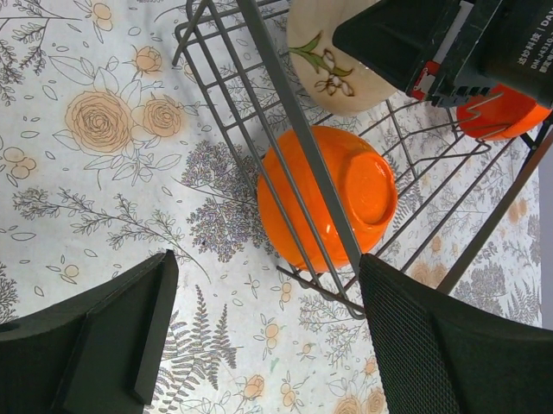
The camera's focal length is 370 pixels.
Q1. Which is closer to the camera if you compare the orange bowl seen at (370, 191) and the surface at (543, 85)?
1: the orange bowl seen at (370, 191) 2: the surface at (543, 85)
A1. 2

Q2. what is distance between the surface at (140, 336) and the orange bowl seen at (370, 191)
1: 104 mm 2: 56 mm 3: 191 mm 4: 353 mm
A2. 3

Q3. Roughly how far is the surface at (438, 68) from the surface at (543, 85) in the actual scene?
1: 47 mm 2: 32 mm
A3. 1

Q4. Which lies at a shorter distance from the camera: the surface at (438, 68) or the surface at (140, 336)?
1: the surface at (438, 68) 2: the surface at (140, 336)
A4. 2

